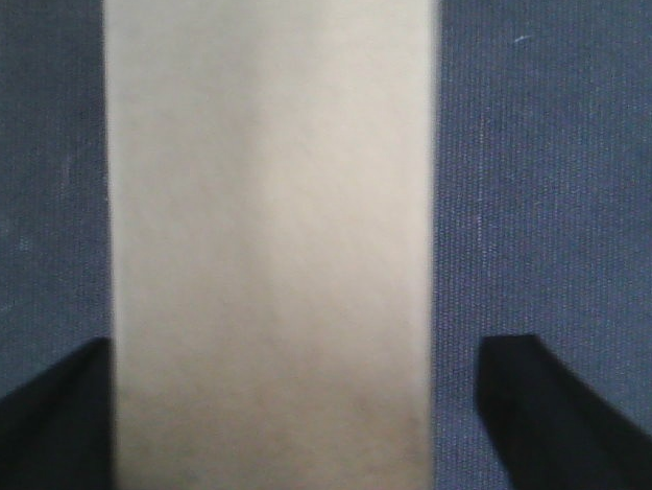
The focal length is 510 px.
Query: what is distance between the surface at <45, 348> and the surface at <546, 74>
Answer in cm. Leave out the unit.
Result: 27.2
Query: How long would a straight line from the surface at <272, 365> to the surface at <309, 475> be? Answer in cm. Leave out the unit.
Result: 1.8
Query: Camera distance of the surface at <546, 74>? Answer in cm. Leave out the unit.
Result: 23.9
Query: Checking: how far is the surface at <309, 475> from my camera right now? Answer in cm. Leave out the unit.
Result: 8.3
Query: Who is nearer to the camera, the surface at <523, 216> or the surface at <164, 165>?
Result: surface at <164, 165>
